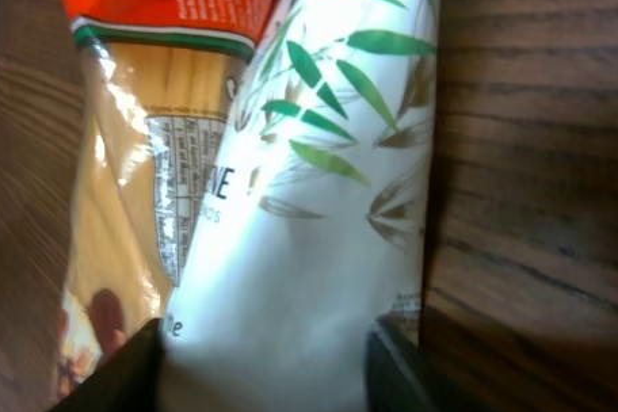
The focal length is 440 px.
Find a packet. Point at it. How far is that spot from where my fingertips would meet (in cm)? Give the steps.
Where the fingertips would meet: at (268, 344), depth ~ 9.5 cm
Packet: at (305, 259), depth ~ 8.8 cm
Ahead = object depth - fingertip depth = 8.8 - 9.5 = -0.7 cm
Right of the fingertips ~ 0.7 cm
Down from the fingertips ~ -2.0 cm
Total distance = sqrt(ahead**2 + right**2 + down**2) = sqrt((-0.7)**2 + 0.7**2 + (-2.0)**2) = 2.2 cm
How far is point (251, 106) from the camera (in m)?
0.096
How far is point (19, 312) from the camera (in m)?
0.244
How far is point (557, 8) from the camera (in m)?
0.092
